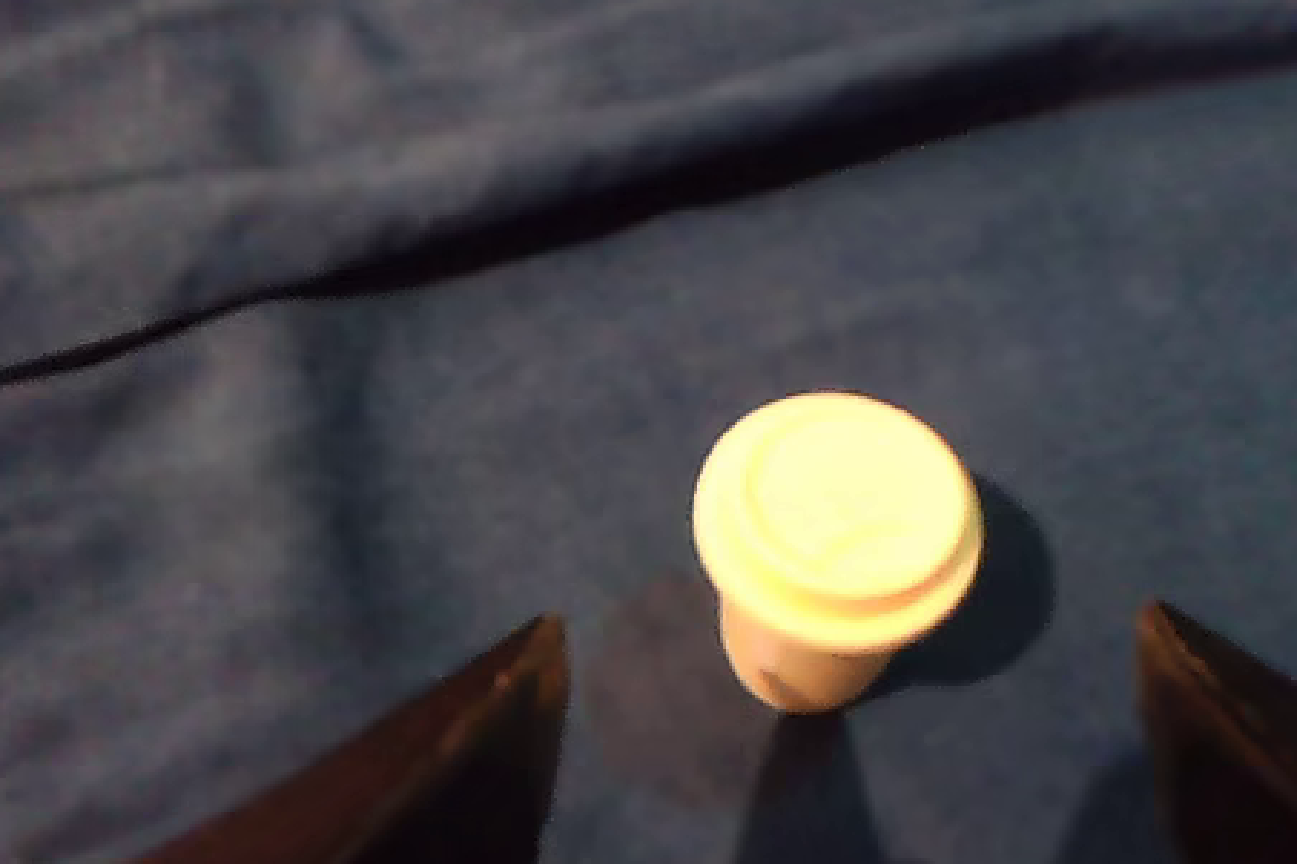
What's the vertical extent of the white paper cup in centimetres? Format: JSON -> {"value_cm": 3.8}
